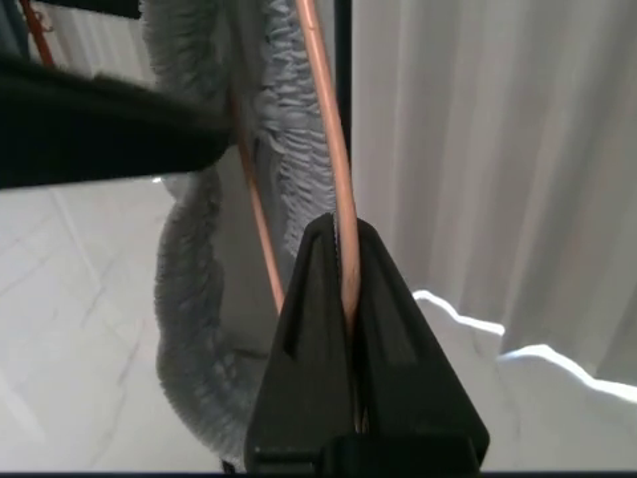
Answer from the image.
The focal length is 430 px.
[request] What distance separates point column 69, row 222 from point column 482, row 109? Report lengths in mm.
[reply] 1973 millimetres
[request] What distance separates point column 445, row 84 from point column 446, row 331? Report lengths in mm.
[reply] 789 millimetres
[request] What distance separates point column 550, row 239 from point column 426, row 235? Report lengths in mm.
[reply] 396 millimetres
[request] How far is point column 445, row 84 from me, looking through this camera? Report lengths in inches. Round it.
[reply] 45 inches
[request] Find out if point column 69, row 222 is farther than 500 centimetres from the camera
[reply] no
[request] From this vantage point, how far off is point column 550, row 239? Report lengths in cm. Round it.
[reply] 114 centimetres
